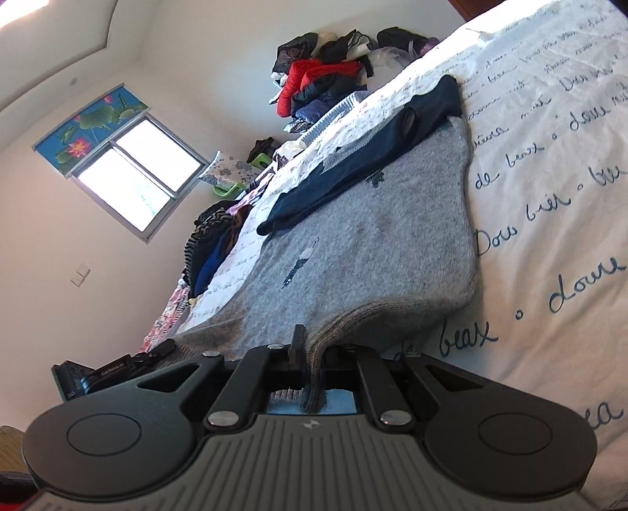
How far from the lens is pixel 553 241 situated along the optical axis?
0.413ft

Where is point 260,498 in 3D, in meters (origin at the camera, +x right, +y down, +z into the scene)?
(-0.008, 0.037, 0.035)

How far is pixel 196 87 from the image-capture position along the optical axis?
105.51 inches

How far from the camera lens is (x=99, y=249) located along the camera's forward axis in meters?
1.883

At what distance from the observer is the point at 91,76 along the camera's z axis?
76.66 inches

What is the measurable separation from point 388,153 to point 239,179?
95.10 inches

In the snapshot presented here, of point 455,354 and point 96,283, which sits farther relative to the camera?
point 96,283

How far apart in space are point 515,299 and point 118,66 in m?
3.819

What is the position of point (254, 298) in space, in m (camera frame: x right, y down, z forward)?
(-0.090, 0.056, 0.457)

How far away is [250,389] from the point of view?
0.224 ft

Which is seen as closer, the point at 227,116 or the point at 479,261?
the point at 479,261

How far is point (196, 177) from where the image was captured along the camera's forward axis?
2664 millimetres

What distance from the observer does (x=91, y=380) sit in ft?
0.880

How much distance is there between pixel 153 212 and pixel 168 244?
343mm

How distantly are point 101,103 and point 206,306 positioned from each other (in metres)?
2.922

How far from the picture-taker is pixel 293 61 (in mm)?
1797

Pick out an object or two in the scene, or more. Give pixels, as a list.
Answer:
- window [128, 173]

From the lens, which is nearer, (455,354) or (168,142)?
(455,354)
